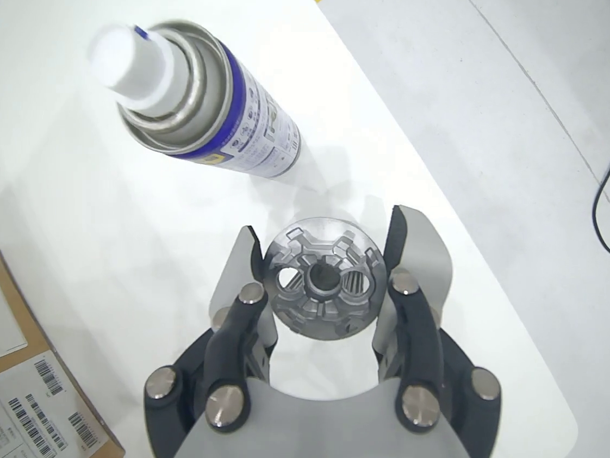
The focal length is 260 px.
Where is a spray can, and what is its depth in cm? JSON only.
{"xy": [212, 101], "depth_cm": 7.9}
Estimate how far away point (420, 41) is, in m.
0.698
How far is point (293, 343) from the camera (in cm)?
19.3
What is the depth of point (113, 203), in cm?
19.7
